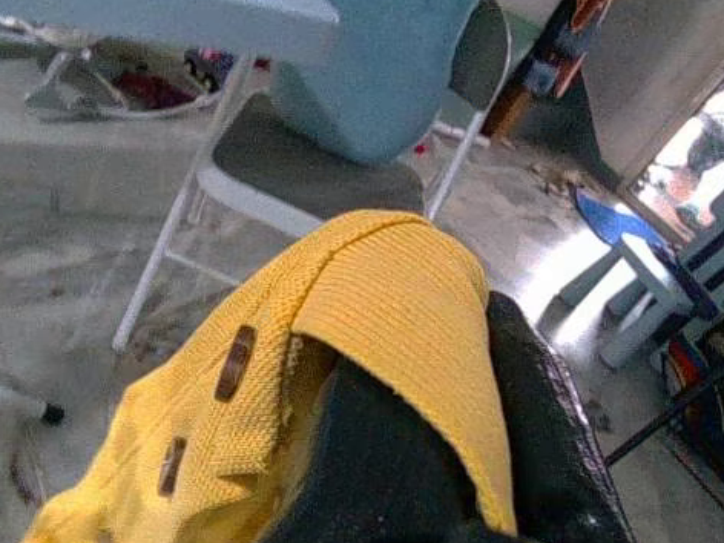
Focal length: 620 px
<question>Which of the two, point (364, 213) or point (28, 425), is further from the camera?</question>
<answer>point (28, 425)</answer>
<question>Distance of point (6, 497) from the lens in centimetres? No need to be exact. Just the number.</question>
<answer>86</answer>
<question>For this image, is the camera closer to point (324, 166) or not, when compared with point (355, 236)? Answer yes or no.</question>
<answer>no</answer>
<question>How far away does point (430, 318) sit from the point where this was shot in centimetres? No need to be exact. Just the number.</question>
<answer>7</answer>
<question>Camera-to-point (417, 376) range in centimetres? No need to be exact. Just the number.</question>
<answer>6</answer>
<question>If I drew a straight line from point (355, 236) to point (417, 376), how long would it be in centimetres? No need to be exact. Just the number.</question>
<answer>2</answer>
